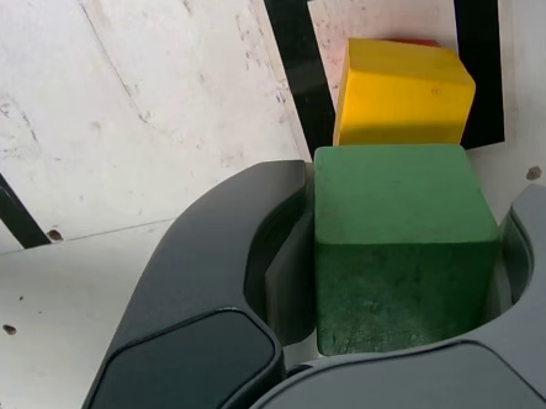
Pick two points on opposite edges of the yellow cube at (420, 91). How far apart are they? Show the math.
Real size: about 4.1 cm
Edge pixels: (340, 91), (475, 91)
Apparent size = 475 - 340 = 135 px
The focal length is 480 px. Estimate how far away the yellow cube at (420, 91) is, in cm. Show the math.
Distance from the camera = focal length * real size / apparent size = 480 * 4.1 / 135 = 14.6 cm
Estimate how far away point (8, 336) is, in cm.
34.7
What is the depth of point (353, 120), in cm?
15.5
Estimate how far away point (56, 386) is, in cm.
37.9
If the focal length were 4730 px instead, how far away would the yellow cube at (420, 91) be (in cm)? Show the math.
Distance from the camera = focal length * real size / apparent size = 4730 * 4.1 / 135 = 143.7 cm
